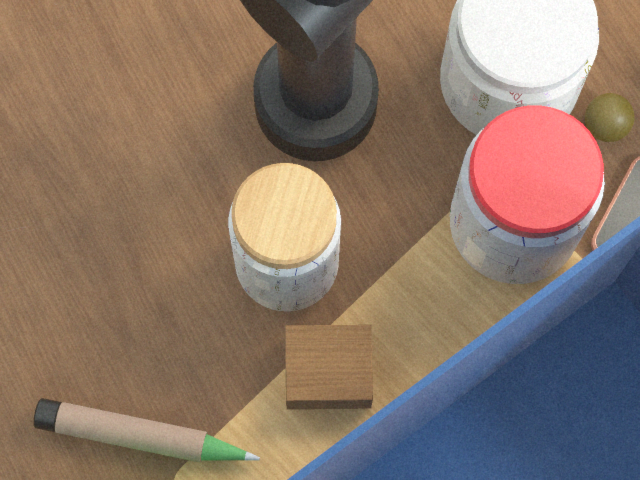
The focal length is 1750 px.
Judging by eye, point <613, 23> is 110 centimeters from the camera.
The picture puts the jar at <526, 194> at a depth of 96 centimeters.
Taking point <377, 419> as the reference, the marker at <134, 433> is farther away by 15 centimeters.
